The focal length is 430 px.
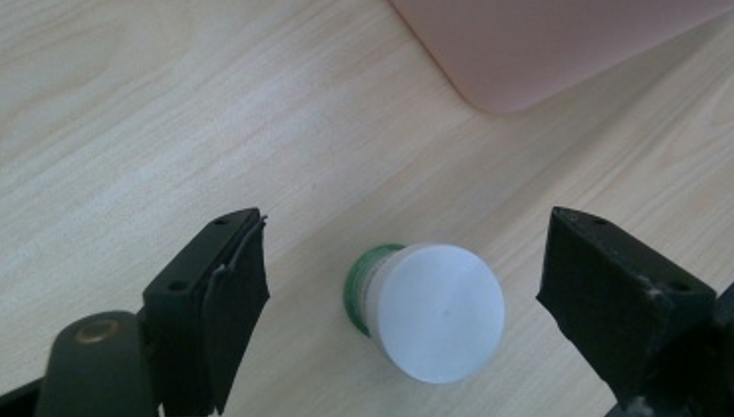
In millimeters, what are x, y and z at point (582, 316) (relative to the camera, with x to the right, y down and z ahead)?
(43, 22, 86)

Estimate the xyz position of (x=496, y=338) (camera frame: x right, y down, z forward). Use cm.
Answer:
(3.9, 3.9, 12.9)

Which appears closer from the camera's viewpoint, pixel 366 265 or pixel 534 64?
pixel 534 64

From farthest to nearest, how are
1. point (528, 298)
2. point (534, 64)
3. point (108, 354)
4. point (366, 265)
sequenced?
point (528, 298), point (366, 265), point (534, 64), point (108, 354)

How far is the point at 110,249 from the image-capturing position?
0.154 meters

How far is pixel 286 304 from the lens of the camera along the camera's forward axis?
0.552 ft

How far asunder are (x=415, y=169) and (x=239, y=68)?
0.082m

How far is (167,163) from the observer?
160 millimetres

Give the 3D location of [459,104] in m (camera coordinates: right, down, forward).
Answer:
(0.041, -0.046, 0.191)

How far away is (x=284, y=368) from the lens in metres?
0.167

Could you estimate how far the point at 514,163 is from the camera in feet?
0.643

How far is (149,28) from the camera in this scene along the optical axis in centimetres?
16.2

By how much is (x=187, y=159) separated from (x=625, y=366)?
5.91 inches

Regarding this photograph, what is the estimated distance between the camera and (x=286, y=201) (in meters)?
0.170

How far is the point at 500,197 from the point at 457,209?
0.022 m

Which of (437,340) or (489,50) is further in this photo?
(489,50)

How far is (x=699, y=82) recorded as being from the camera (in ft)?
0.742

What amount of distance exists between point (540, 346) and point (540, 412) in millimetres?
29

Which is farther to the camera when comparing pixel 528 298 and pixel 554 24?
pixel 528 298

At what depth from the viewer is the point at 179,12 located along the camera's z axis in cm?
16.5

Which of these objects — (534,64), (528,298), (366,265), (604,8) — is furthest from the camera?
(528,298)

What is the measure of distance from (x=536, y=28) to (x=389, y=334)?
10.1cm

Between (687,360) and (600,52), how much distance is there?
0.090 metres
